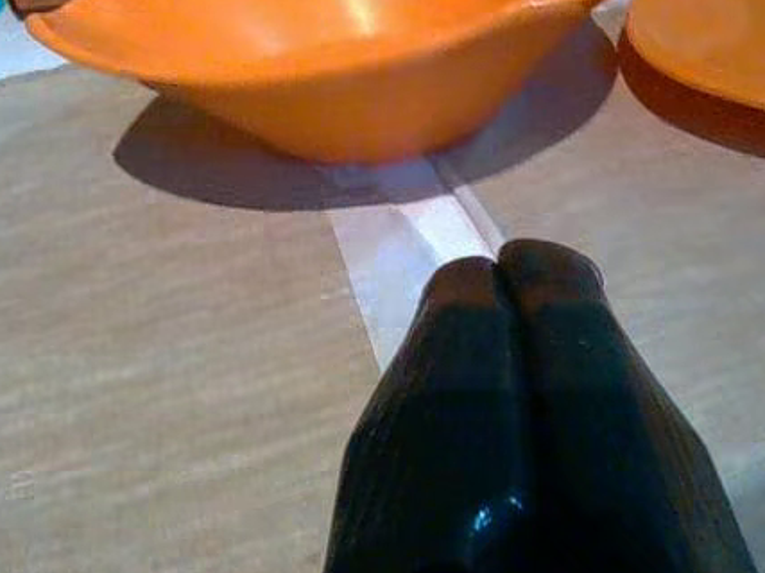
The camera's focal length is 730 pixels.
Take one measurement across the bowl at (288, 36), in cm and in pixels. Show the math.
True size: about 13.4 cm
Edge pixels: (66, 55), (589, 11)
Size in pixels = sqrt((589 - 66)^2 + (55 - 11)^2) = 525 px
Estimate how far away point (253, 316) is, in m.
0.173
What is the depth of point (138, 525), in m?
0.128
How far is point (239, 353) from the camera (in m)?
0.162
